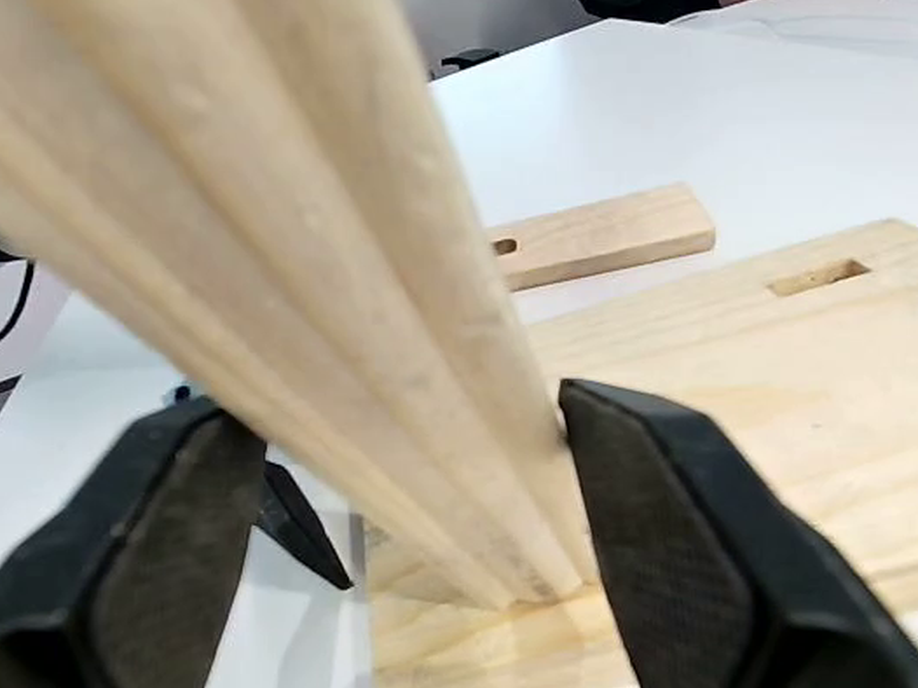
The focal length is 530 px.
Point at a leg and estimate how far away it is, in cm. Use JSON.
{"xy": [267, 196], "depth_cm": 5.9}
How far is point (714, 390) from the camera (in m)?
0.171
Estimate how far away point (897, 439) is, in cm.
14.1
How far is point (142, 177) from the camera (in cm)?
5.6
